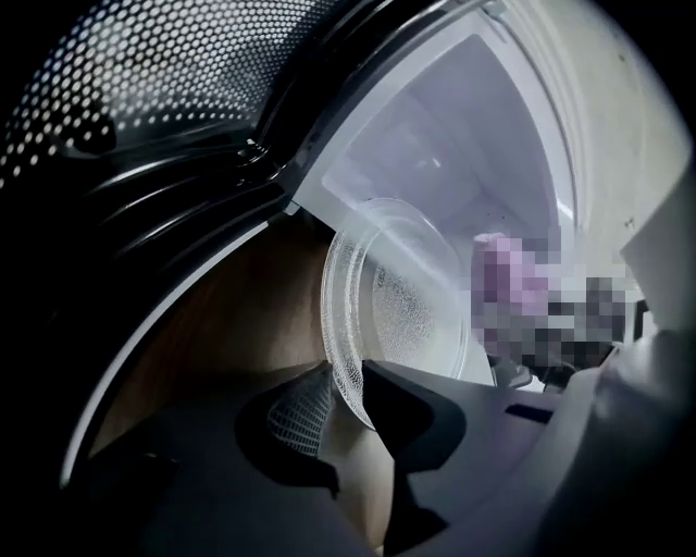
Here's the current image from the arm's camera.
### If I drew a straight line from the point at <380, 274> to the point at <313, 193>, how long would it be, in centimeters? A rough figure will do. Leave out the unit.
9

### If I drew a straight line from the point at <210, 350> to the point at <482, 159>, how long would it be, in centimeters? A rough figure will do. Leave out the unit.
46

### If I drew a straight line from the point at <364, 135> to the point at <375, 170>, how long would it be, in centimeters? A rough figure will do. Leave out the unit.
8

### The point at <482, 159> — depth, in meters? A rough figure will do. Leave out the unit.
0.22

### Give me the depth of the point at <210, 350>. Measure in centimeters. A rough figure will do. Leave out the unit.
7

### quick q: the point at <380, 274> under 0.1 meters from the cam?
no

